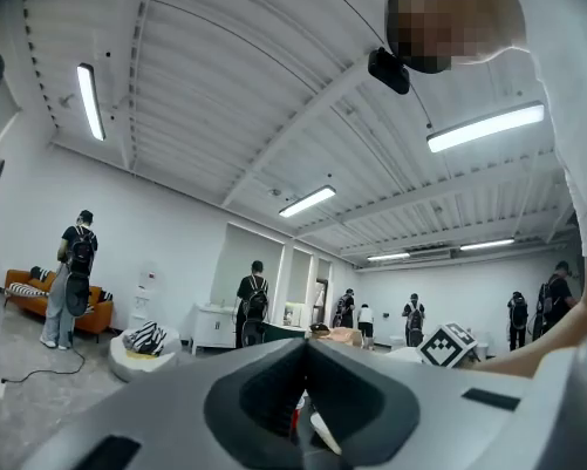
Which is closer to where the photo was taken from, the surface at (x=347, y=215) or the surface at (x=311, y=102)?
surface at (x=311, y=102)
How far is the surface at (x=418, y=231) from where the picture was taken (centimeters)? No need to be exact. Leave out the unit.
335
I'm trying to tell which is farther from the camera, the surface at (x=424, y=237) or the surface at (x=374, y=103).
surface at (x=424, y=237)
